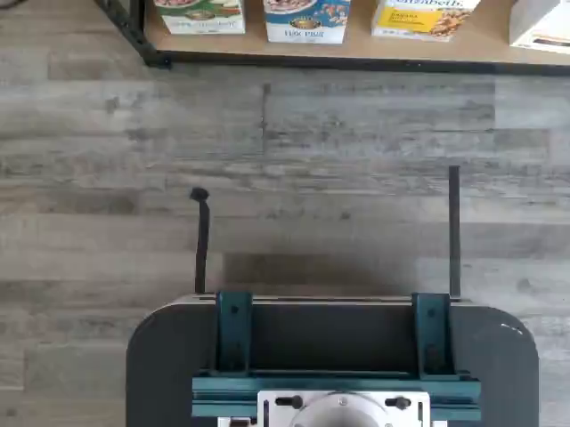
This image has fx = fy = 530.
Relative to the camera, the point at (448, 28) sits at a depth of 84.8 cm.
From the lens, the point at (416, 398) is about 57.6 cm away.
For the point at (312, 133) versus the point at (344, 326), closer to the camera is the point at (344, 326).
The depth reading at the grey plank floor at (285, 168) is 98.7 cm.
